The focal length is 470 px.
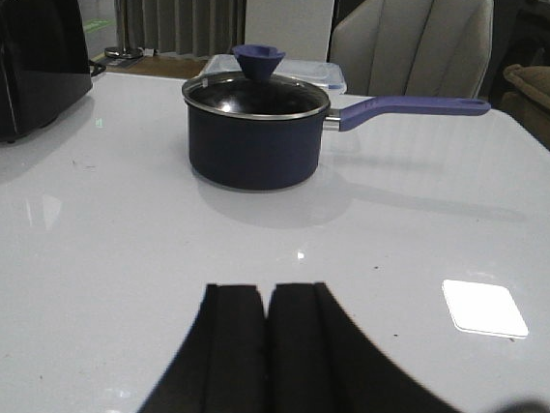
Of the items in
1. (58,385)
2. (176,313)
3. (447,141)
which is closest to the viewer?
(58,385)

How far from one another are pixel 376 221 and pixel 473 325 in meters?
0.15

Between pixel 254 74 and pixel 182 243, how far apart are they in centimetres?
22.0

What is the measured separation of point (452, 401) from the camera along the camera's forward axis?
318 millimetres

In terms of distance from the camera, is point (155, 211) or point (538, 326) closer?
point (538, 326)

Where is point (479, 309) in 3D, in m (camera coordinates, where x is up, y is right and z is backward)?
(-0.083, 0.166, -0.399)

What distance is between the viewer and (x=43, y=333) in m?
0.34

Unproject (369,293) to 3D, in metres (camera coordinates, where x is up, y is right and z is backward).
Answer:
(-0.072, 0.079, -0.404)

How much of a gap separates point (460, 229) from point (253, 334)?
455 mm

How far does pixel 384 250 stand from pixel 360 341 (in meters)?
0.38

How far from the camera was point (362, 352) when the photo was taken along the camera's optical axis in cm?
8.9

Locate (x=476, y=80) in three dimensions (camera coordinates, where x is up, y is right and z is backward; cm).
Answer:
(36.8, 58.6, -141.2)

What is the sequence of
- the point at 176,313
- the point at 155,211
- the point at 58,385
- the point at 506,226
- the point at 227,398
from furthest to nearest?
the point at 506,226, the point at 155,211, the point at 176,313, the point at 58,385, the point at 227,398

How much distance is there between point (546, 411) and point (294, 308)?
29.3 cm

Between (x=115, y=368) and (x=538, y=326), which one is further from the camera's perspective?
(x=538, y=326)

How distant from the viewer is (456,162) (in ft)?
2.18

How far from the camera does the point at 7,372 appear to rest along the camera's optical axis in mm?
304

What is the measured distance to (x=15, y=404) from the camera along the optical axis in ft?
0.94

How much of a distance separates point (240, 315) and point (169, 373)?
0.02 m

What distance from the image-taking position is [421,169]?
0.63 m

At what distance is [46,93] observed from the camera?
2.064 ft

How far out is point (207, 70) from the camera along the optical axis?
700mm

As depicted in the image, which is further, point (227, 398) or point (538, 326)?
point (538, 326)
